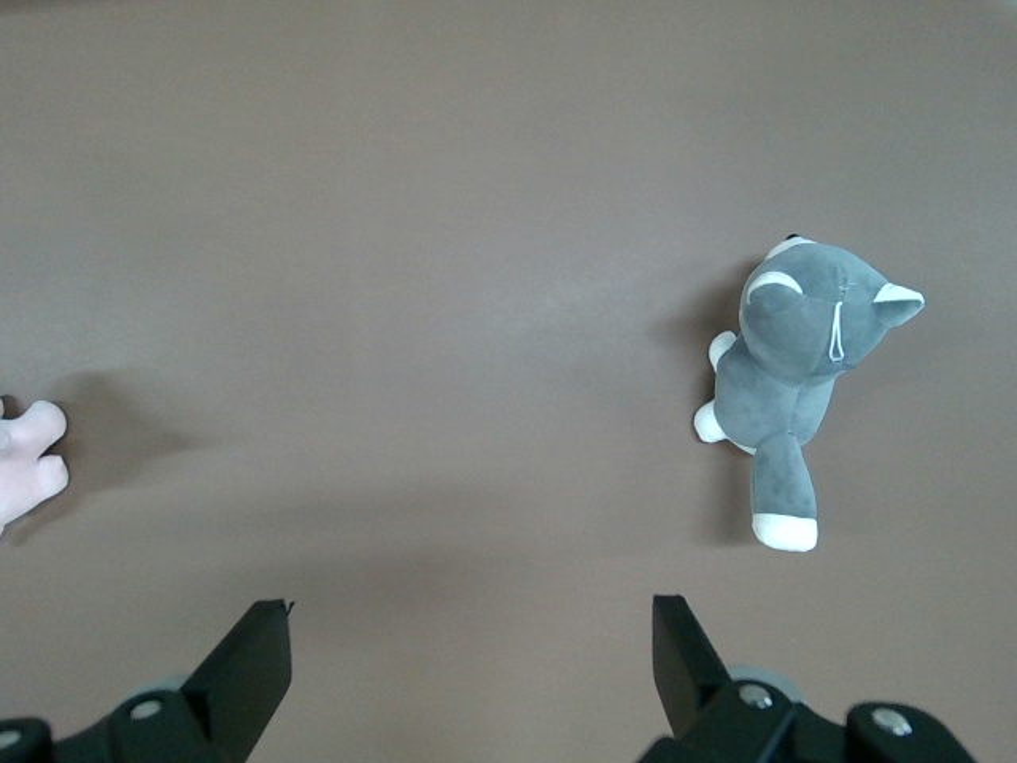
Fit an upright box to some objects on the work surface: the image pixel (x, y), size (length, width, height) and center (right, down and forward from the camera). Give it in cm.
- gray plush toy: [811, 312], [24.9, 12.3, 15.3], [23.2, 1.0, 55.0] cm

